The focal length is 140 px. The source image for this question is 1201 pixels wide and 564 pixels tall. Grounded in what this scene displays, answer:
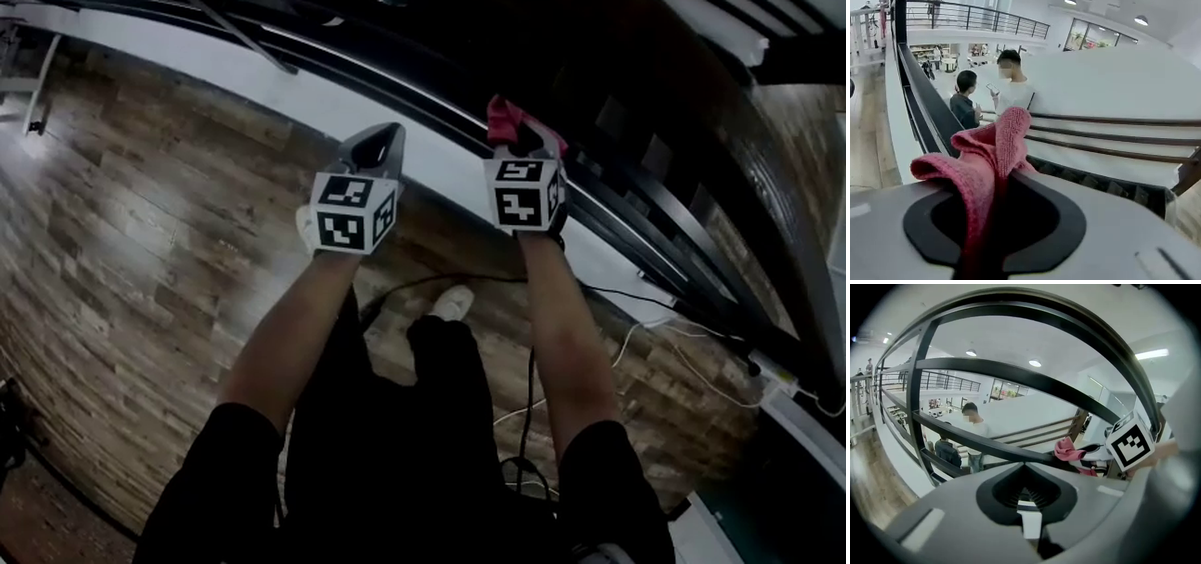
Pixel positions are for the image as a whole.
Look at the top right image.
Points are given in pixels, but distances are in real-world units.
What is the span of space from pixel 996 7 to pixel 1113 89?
596.8cm

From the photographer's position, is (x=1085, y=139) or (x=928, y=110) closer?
(x=928, y=110)

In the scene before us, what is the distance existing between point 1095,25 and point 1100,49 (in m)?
6.182

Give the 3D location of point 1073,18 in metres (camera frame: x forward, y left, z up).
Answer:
(4.932, -2.567, 5.513)

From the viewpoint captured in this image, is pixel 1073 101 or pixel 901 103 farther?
pixel 1073 101

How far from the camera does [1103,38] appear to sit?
483.8 centimetres

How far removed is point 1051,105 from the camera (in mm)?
1581

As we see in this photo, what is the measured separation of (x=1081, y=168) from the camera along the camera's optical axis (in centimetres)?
160.4

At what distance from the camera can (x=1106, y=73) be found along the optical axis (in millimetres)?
1083

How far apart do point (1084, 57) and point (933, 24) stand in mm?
4075

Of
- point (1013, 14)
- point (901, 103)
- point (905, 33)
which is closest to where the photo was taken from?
point (905, 33)

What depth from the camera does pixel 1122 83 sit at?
40.69 inches

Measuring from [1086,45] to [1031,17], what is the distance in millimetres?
2896

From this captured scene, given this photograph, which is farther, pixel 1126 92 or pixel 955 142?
pixel 1126 92

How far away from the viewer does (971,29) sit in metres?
3.293

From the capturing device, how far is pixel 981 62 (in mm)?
4813

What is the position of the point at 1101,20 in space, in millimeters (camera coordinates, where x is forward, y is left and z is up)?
(4076, -3400, 4539)

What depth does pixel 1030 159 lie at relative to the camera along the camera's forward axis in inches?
78.79

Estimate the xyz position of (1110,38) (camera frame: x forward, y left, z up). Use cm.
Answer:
(466.2, -392.0, 405.4)

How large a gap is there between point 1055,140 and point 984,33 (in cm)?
432.2

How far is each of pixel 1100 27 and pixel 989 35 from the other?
496.3 centimetres

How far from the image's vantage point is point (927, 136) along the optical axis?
0.292 meters

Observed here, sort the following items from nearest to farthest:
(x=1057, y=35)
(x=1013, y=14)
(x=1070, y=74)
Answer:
(x=1070, y=74) < (x=1013, y=14) < (x=1057, y=35)
